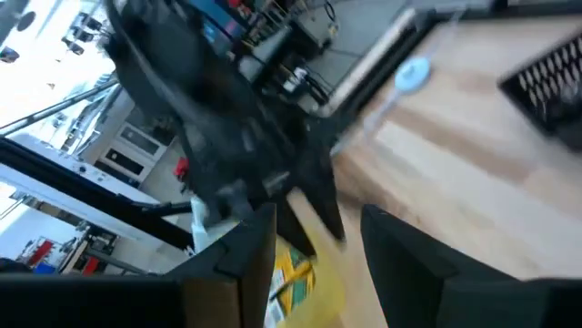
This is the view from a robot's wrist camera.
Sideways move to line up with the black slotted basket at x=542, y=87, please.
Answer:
Right: 27.5 cm
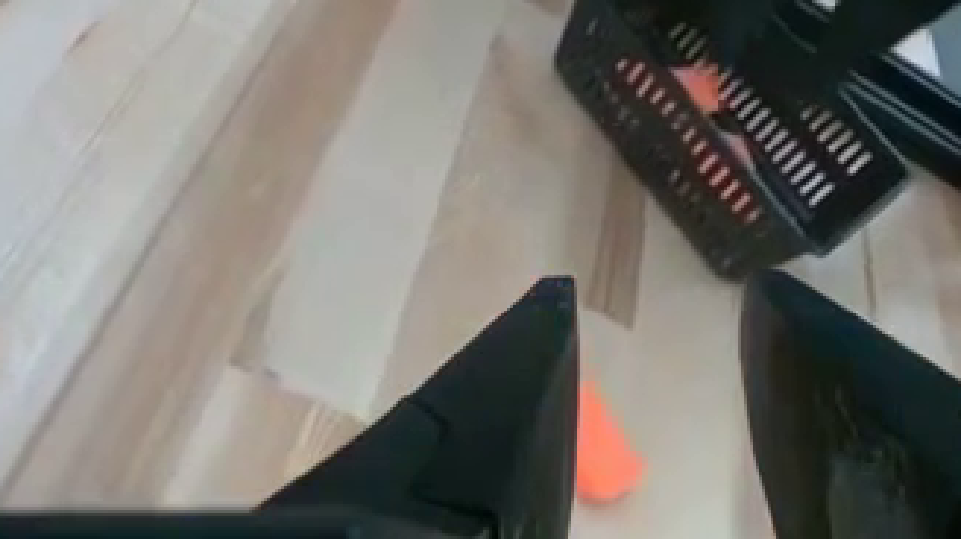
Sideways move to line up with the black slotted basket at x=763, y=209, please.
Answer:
Right: 6.1 cm
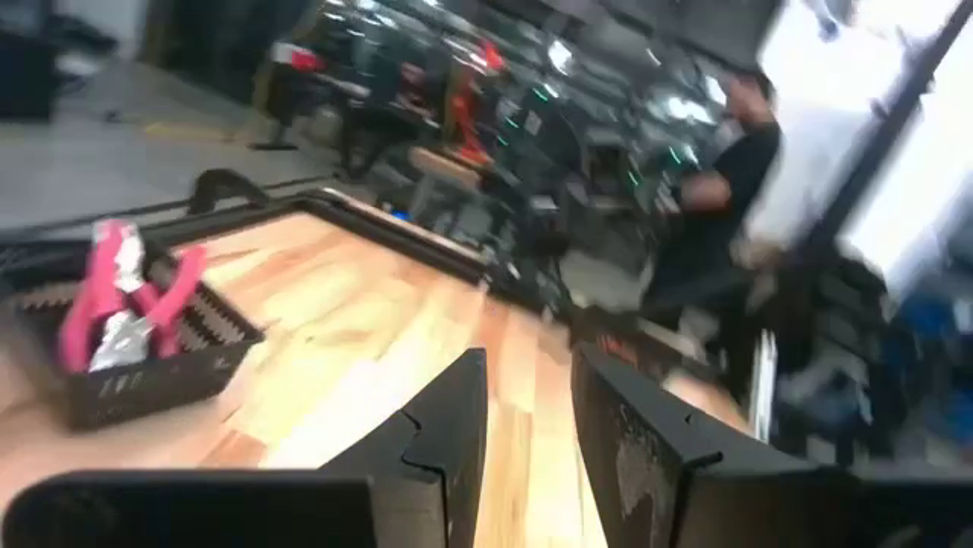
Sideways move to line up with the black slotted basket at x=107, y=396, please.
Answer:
Left: 21.5 cm
